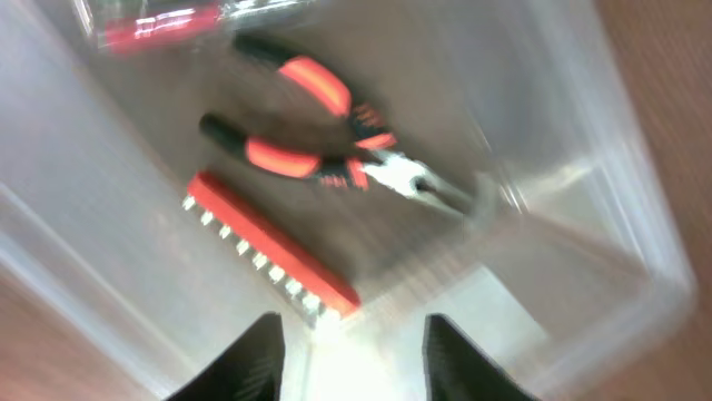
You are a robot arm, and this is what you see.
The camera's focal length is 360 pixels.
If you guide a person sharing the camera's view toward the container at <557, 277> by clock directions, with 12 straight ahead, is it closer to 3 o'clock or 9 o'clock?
3 o'clock
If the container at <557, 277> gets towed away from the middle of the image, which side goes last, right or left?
Left
